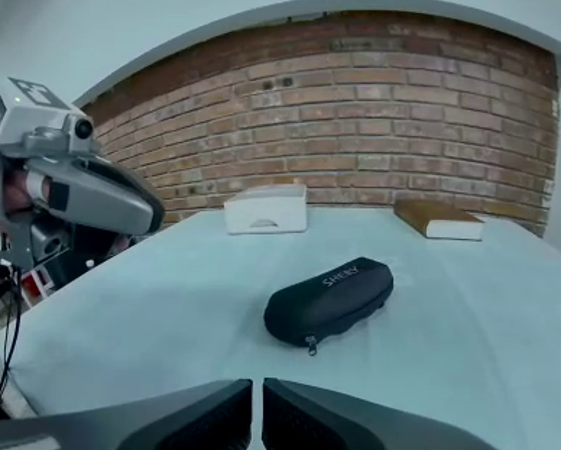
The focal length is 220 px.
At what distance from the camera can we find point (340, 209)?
0.735 metres

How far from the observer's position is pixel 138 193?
13.7cm

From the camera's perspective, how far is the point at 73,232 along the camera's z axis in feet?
0.469

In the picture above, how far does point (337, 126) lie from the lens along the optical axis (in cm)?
74.3

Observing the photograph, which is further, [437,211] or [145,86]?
[145,86]

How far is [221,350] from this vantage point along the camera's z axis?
193mm

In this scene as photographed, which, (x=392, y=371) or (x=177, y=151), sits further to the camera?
(x=177, y=151)

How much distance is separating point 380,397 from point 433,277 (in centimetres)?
24.2

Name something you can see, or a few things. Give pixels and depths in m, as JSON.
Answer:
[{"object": "case", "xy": [328, 301], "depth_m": 0.192}, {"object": "brick wall", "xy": [341, 115], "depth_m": 0.730}, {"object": "brown book", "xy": [441, 217], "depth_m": 0.461}]

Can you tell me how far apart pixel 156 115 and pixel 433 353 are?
3.812 feet

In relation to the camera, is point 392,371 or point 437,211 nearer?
point 392,371

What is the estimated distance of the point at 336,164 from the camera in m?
0.778

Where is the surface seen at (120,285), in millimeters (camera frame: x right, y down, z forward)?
(-296, 101, 334)

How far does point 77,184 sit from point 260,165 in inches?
29.83

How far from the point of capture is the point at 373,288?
215 mm

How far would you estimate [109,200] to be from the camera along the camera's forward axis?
0.389 ft

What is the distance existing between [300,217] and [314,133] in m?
0.392

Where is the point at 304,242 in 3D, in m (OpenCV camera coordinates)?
(0.052, 0.036, 0.474)
